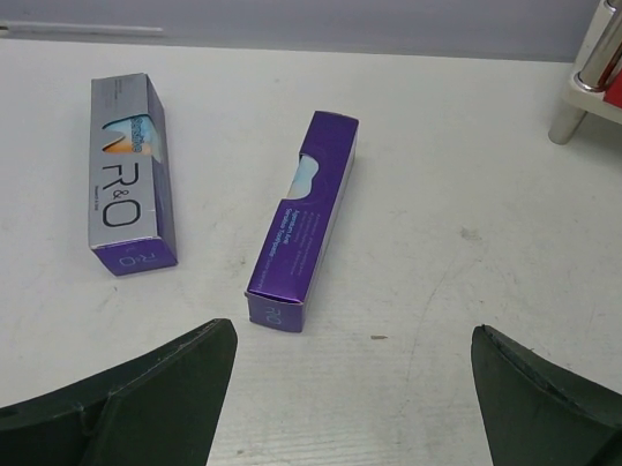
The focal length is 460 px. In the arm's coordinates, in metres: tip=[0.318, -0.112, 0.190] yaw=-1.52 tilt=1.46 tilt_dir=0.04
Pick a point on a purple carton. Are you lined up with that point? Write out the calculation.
Purple carton: at (278, 293)
Spot straight below the gripper: (332, 452)
Gap right in the picture ≈ -0.042 m
Gap up in the picture ≈ 0.087 m
Picture right, in the arm's axes = (cos(yaw), sin(yaw)) = (cos(-1.52), sin(-1.52)) = (0.051, -0.999)
Picture up, in the arm's axes = (-sin(yaw), cos(yaw)) = (0.999, 0.051)
Move = gap right × picture right + gap up × picture up = -0.042 × (0.051, -0.999) + 0.087 × (0.999, 0.051) = (0.085, 0.046) m
Target = tip + move = (0.318, -0.112) + (0.085, 0.046) = (0.403, -0.066) m
Length of the move = √(0.085² + 0.046²) = 0.097 m
Lined up (within 0.02 m)? 0.097 ≥ 0.02, so no
